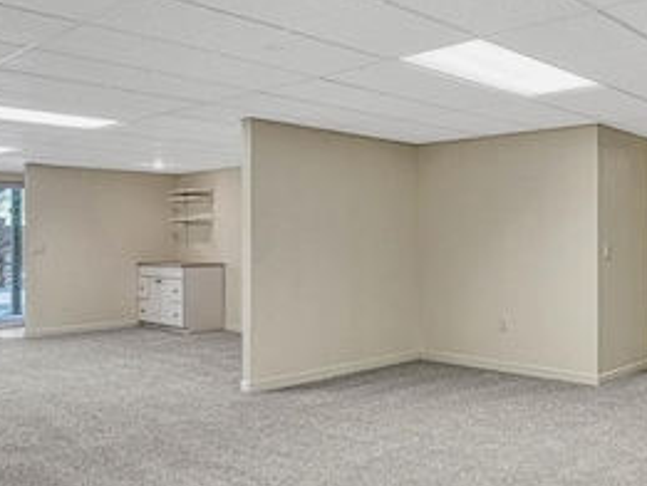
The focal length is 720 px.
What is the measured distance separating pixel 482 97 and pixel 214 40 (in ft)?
6.26

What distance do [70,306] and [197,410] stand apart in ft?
18.3

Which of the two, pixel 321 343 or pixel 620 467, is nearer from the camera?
pixel 620 467

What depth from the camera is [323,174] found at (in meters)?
6.59

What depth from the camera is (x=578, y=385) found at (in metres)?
5.69

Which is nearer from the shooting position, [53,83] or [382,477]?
[382,477]

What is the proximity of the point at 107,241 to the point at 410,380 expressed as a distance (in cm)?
609

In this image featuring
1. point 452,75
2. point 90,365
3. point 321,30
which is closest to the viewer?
point 321,30

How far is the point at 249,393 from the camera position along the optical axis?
20.0 feet

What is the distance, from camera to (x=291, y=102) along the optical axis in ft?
17.5

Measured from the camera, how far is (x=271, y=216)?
625 centimetres

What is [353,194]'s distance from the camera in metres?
6.82

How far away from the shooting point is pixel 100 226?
1094 centimetres

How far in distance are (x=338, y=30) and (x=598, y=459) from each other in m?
2.65

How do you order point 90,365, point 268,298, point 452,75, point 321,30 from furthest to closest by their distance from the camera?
point 90,365 > point 268,298 > point 452,75 > point 321,30

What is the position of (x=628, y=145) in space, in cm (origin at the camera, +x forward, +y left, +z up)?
(606, -275, 89)

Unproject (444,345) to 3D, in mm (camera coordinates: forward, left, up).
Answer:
(7050, -1226, -1020)

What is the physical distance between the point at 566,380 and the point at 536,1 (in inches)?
155

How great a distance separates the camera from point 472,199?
676cm

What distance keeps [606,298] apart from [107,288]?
7.41 meters

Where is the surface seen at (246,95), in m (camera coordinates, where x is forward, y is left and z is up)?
(5.15, 0.47, 1.00)

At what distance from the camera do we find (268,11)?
3.22 meters

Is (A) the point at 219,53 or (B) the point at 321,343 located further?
(B) the point at 321,343
